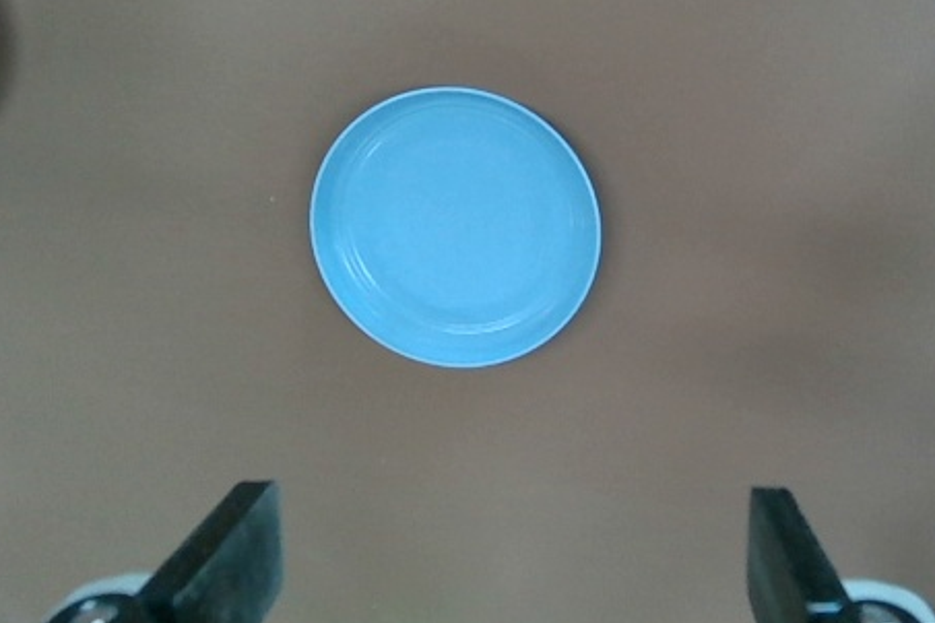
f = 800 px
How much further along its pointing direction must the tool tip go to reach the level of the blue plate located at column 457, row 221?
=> The blue plate located at column 457, row 221 is 39.9 cm ahead.
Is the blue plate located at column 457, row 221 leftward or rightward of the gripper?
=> Going by the photo, left.
